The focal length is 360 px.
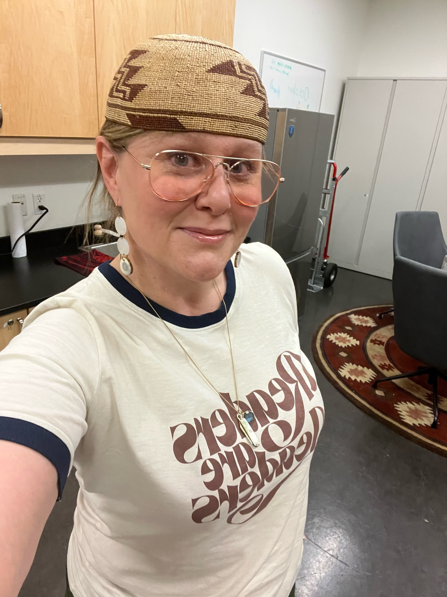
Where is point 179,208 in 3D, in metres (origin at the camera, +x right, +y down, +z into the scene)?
(-0.07, -0.14, 0.56)

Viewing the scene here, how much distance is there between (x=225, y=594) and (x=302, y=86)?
395 centimetres

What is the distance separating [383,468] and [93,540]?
173cm

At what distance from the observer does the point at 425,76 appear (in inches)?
150

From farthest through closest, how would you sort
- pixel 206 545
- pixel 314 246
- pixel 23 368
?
pixel 314 246, pixel 206 545, pixel 23 368

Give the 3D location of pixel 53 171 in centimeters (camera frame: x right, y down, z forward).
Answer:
(-96, -72, 205)

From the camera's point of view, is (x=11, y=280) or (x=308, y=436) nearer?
(x=308, y=436)

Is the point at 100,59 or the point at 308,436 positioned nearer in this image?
the point at 308,436

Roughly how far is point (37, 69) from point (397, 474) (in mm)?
2475

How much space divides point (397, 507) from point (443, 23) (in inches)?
174

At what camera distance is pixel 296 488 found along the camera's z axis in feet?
2.62

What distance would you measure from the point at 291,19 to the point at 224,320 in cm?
348

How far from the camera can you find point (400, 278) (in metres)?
2.11

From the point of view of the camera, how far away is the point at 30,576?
1375 mm

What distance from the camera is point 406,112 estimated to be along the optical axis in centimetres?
380

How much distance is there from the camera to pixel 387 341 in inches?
122

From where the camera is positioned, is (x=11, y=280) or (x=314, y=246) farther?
(x=314, y=246)

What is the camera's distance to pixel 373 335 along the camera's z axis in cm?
319

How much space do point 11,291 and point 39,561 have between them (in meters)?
1.09

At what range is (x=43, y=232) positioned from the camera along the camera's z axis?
2078 millimetres

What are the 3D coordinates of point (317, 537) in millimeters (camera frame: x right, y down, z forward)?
(414, 1048, 1589)

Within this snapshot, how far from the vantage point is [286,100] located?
11.2 feet

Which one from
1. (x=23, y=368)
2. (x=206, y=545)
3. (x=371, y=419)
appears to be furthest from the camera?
(x=371, y=419)
